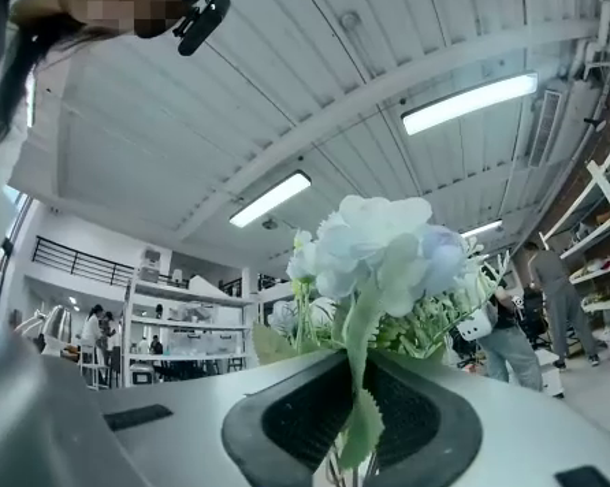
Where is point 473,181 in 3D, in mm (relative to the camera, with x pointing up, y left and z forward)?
(958, -2425, 2325)

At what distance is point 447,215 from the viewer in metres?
3.28

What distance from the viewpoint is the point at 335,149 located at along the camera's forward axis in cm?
209.1

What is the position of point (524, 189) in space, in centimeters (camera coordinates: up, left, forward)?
(103.2, -382.6, 233.3)

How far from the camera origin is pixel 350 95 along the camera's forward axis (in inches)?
58.93

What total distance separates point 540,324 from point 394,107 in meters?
4.12

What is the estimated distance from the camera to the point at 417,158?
2.14 meters

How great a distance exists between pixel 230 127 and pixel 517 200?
4.84 metres

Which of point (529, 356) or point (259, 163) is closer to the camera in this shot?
point (529, 356)

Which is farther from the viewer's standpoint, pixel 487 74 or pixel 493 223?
pixel 493 223

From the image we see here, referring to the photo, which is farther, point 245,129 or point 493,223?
point 493,223

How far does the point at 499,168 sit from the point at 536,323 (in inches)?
108.88

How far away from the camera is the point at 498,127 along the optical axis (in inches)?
60.84

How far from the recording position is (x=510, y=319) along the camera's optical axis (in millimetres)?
1037

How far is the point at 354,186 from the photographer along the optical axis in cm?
264.1

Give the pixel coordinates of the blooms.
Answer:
(376, 256)

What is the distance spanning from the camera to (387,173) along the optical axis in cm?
240.0

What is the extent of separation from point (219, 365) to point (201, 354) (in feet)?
9.59
